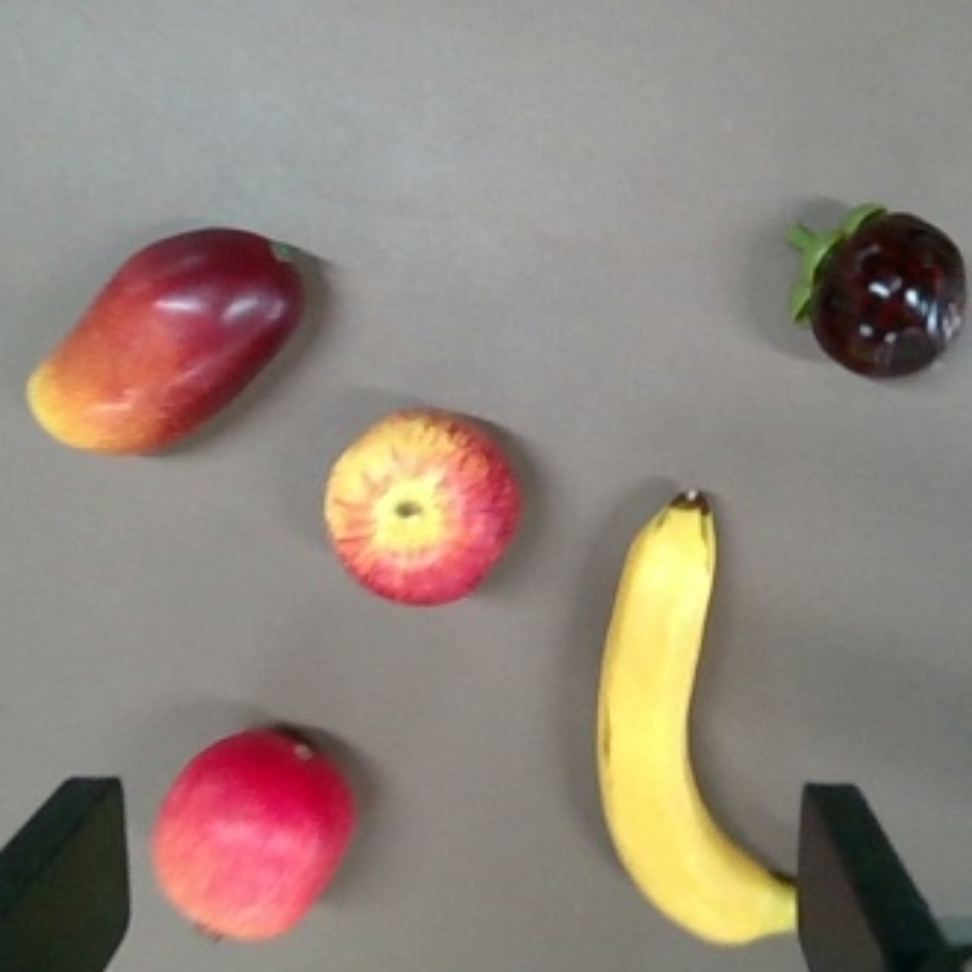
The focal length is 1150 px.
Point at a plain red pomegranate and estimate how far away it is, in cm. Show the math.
Pixel: (251, 832)
Endpoints: (169, 791), (335, 874)
Size in pixels = sqrt((335 - 169)**2 + (874 - 791)**2) = 186 px
True size ~ 7.3 cm
Depth = focal length * true size / size in pixels = 1150 * 7.3 / 186 = 45.1 cm
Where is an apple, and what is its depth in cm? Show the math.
Pixel: (422, 505)
Endpoints: (366, 587), (476, 423)
Size in pixels = sqrt((476 - 366)**2 + (587 - 423)**2) = 197 px
True size ~ 7.4 cm
Depth = focal length * true size / size in pixels = 1150 * 7.4 / 197 = 43.2 cm
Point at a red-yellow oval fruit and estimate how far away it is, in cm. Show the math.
Pixel: (169, 337)
Endpoints: (66, 444), (268, 242)
Size in pixels = sqrt((268 - 66)**2 + (444 - 242)**2) = 286 px
True size ~ 11.3 cm
Depth = focal length * true size / size in pixels = 1150 * 11.3 / 286 = 45.4 cm
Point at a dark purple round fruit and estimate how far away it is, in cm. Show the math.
Pixel: (879, 296)
Endpoints: (828, 354), (945, 237)
Size in pixels = sqrt((945 - 828)**2 + (354 - 237)**2) = 165 px
True size ~ 5.9 cm
Depth = focal length * true size / size in pixels = 1150 * 5.9 / 165 = 41.1 cm
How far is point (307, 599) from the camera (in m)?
0.495
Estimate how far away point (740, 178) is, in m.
0.462
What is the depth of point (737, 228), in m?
0.464
